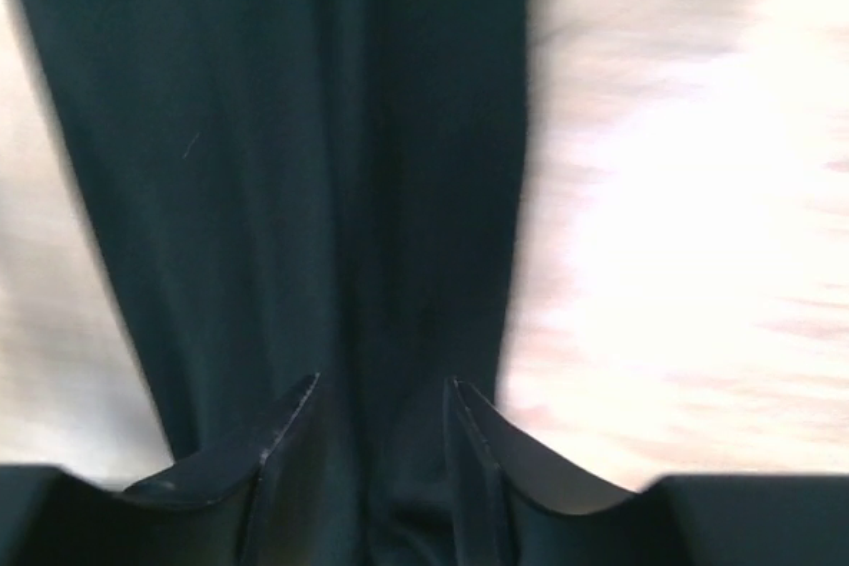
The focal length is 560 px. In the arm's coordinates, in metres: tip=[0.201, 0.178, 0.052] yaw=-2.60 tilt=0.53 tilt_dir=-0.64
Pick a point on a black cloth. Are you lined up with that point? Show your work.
Black cloth: pixel (297, 146)
Spot straight below the gripper: (410, 330)
Offset right in the image ≈ -0.035 m
Offset up in the image ≈ 0.057 m
Image right, in the arm's axes = (cos(yaw), sin(yaw)) = (cos(-2.60), sin(-2.60)) = (-0.857, -0.516)
Image up, in the arm's axes = (-sin(yaw), cos(yaw)) = (0.516, -0.857)
Move = offset right · image right + offset up · image up = -0.035 · (-0.857, -0.516) + 0.057 · (0.516, -0.857) = (0.059, -0.031) m
New position = tip + move = (0.201, 0.178) + (0.059, -0.031) = (0.260, 0.147) m
Length of the move = √(0.059² + (-0.031)²) = 0.067 m
Lined up (within 0.02 m)? 0.067 ≥ 0.02, so no
